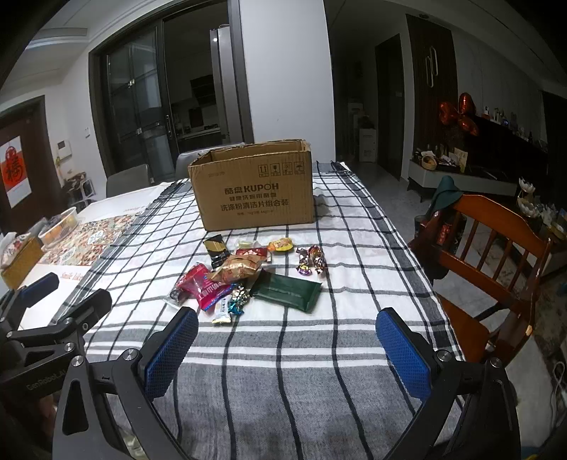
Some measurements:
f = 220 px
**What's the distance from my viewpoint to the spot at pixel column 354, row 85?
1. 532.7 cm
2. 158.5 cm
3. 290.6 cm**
3. 290.6 cm

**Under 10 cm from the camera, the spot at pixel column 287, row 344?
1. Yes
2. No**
2. No

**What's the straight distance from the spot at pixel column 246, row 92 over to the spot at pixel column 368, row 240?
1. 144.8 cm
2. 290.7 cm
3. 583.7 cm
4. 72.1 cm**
1. 144.8 cm

